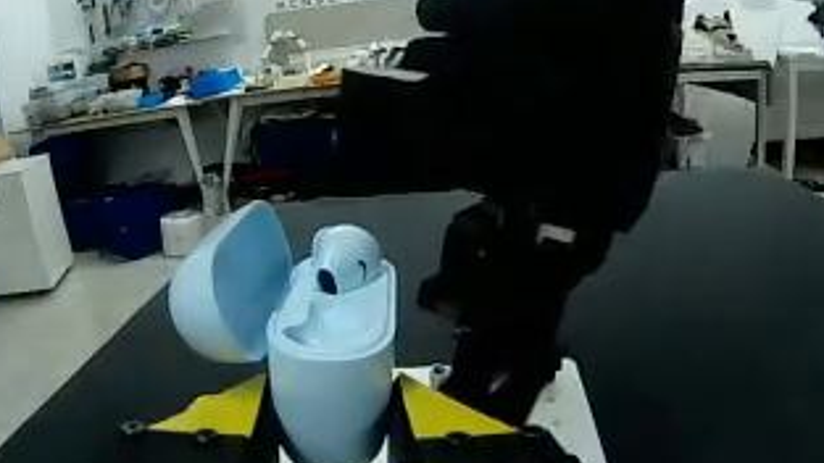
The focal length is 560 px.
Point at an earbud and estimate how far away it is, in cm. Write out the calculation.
Location: (346, 251)
Endpoints: (314, 259), (380, 259)
Span in the image = 380 − 314 = 66 px
Real span ≈ 1.4 cm
Depth = focal length × real span / span in the image = 560 × 1.4 / 66 = 11.9 cm
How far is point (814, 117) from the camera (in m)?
2.603
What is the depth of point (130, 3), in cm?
326.2
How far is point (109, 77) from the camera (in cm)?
326.7
